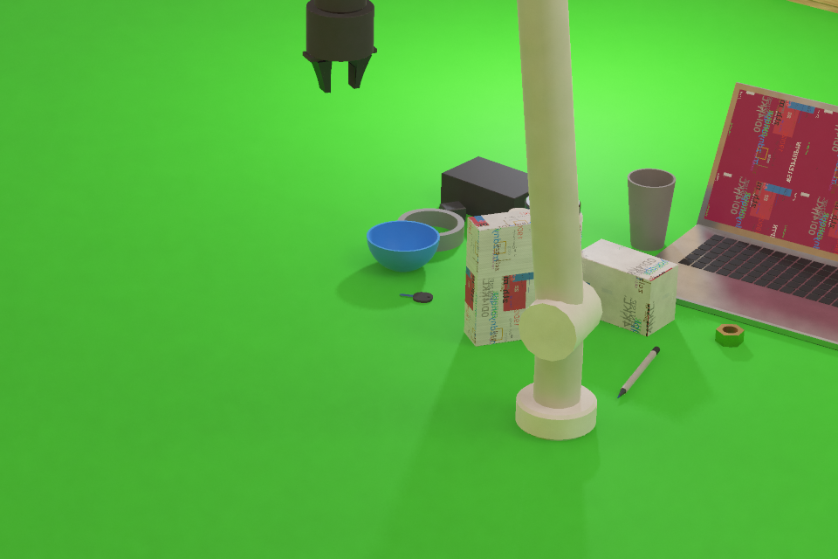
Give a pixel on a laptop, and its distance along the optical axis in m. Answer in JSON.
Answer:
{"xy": [768, 220], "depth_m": 3.494}

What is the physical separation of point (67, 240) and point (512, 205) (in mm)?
625

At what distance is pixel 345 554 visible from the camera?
2.766 m

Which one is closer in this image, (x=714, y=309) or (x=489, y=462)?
(x=489, y=462)

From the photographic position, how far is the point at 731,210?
138.64 inches

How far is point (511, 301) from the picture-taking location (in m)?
3.207

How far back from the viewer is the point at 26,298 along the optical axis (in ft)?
10.886

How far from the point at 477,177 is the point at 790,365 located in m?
0.608

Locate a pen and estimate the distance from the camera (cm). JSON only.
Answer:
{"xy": [639, 371], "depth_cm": 314.9}

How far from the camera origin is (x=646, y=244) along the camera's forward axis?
3.482 meters

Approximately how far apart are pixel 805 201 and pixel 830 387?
413 millimetres

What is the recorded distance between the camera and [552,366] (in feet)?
9.771

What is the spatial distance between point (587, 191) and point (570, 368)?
728 millimetres

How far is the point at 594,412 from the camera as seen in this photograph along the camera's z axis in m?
3.017

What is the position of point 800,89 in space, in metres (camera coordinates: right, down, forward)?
(0.618, -0.308, 4.051)

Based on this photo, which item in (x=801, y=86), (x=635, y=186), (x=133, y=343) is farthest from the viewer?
(x=801, y=86)

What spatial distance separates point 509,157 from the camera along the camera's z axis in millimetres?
3776

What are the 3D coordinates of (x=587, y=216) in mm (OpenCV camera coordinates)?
(243, -91, 3590)

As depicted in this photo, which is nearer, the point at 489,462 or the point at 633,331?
the point at 489,462
